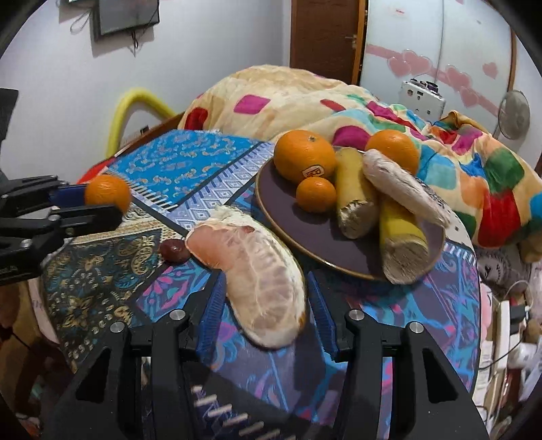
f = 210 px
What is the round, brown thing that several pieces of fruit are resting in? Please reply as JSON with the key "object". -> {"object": "bowl"}
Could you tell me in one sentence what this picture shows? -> Black robot grippers work over a patterned tablecloth with a brown bowl of fruit, a pinkish-orange peeled piece of fruit and a small dark red item, with a colourful cloth behind.
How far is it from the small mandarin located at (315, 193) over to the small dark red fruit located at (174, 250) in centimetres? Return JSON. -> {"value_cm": 11.7}
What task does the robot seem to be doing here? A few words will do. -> Picking up and moving fruit
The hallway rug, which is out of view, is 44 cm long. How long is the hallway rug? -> 44 cm
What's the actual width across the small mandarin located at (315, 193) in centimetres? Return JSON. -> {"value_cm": 3.4}
